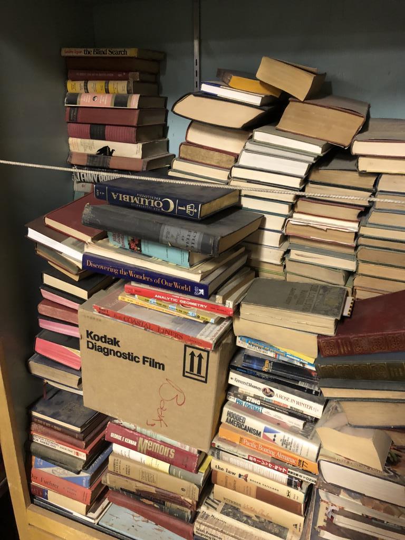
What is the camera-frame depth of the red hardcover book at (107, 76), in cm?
117.0
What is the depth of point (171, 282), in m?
0.903
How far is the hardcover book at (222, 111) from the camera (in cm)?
97.9
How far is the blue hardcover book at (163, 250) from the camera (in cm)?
90.3
